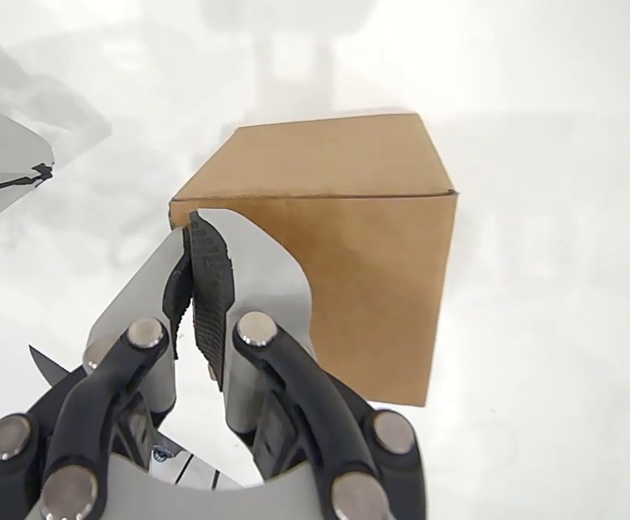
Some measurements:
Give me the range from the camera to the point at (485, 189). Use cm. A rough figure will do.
About 19 cm.
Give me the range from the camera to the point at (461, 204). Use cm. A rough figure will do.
About 19 cm.
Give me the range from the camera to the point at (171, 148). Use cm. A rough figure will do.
About 19 cm.
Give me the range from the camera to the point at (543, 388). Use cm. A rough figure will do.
About 25 cm.
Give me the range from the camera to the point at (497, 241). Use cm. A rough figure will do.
About 20 cm.
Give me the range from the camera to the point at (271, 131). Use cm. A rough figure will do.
About 17 cm.
